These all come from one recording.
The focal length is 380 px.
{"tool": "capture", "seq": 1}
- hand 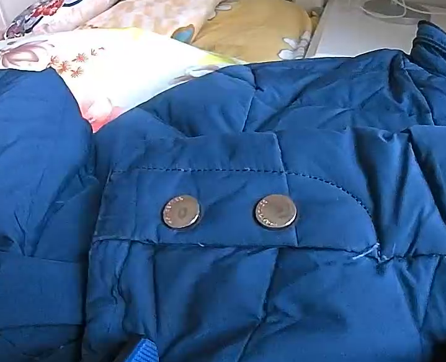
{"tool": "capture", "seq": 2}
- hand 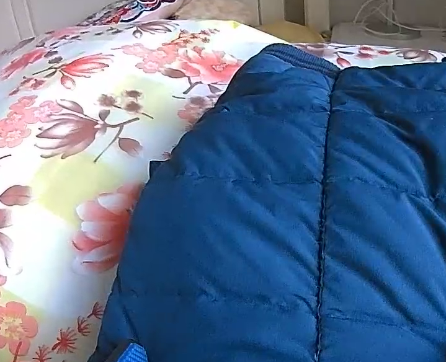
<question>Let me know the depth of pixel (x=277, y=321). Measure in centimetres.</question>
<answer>10.6 cm</answer>
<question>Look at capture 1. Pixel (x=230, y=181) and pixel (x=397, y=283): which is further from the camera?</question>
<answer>Pixel (x=230, y=181)</answer>
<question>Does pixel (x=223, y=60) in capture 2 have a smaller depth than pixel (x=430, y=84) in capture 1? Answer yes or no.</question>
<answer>No</answer>
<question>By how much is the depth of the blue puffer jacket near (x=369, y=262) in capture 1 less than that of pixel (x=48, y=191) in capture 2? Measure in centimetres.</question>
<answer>12.3 cm</answer>
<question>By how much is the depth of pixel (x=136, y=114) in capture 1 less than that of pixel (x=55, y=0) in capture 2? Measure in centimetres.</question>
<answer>94.4 cm</answer>
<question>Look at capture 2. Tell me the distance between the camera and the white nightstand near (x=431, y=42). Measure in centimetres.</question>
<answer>81.0 cm</answer>
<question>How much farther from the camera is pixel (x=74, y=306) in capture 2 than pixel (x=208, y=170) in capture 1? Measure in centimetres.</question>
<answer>4.3 cm</answer>
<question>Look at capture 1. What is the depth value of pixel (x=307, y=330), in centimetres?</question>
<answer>9.5 cm</answer>
